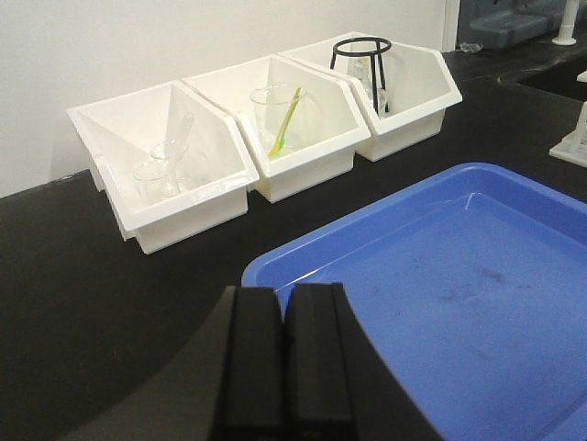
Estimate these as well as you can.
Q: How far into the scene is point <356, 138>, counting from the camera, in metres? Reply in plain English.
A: The camera is separated from point <356, 138> by 0.565 metres.
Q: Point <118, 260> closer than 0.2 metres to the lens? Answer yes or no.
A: no
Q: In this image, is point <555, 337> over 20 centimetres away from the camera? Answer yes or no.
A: yes
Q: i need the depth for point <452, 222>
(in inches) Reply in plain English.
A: The z-distance from the camera to point <452, 222> is 19.7 inches.
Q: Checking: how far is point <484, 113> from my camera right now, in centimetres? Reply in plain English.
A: Seen from the camera, point <484, 113> lies at a depth of 72.0 centimetres.
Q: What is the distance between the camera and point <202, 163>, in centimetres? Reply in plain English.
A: In this image, the depth of point <202, 163> is roughly 58.8 centimetres.
